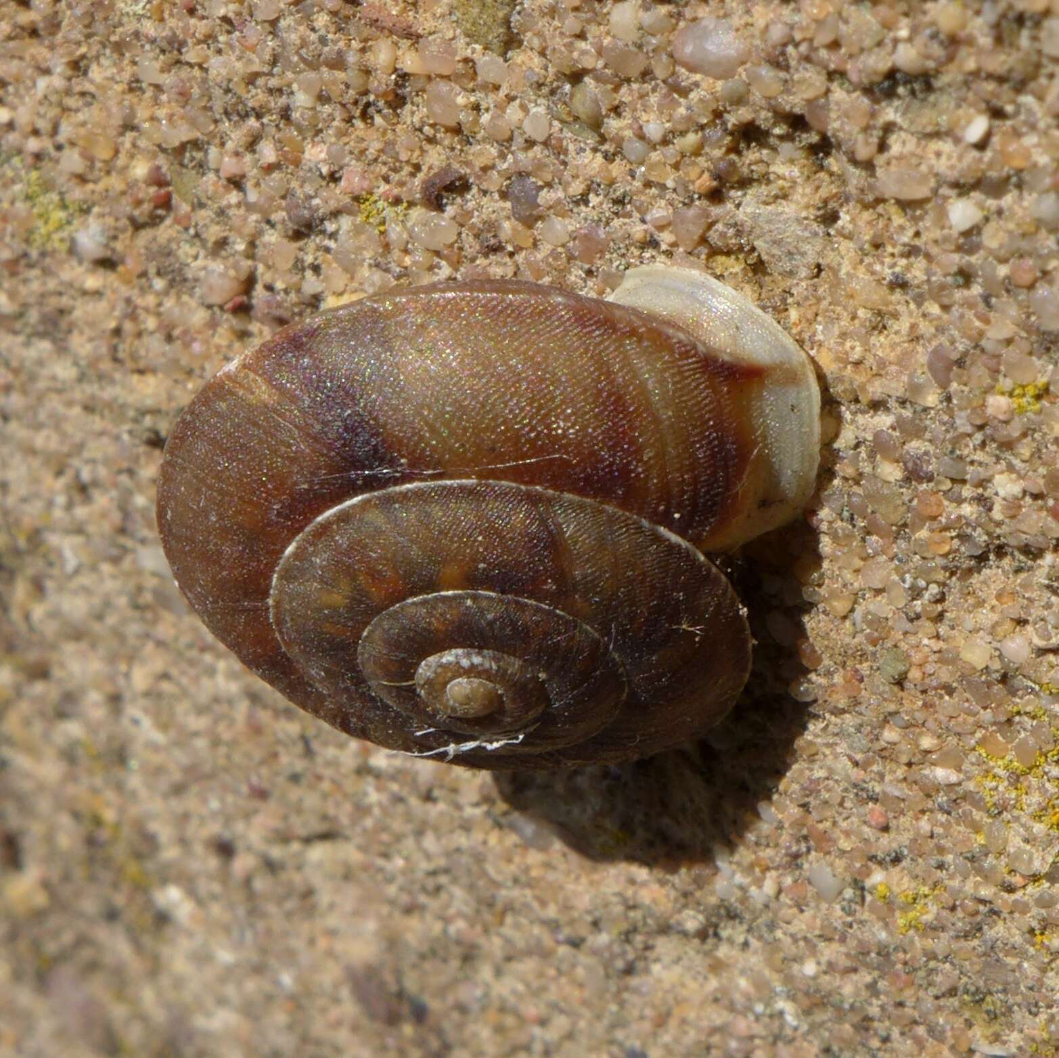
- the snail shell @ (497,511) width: 1.6 centimetres.
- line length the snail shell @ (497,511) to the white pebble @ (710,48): 1.3 centimetres.
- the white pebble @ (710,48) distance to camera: 4.5 centimetres.
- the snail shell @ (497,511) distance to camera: 4.5 centimetres.
